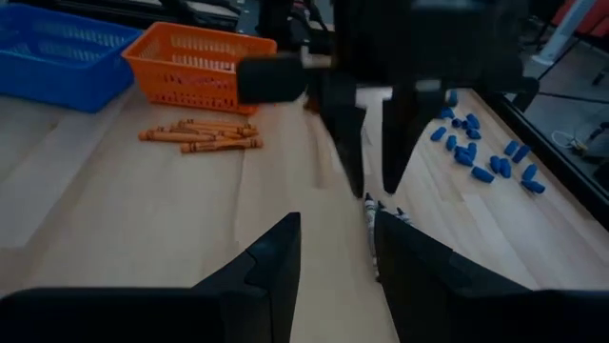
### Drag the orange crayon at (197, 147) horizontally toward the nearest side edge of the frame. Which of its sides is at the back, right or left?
right

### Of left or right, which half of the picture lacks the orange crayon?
right

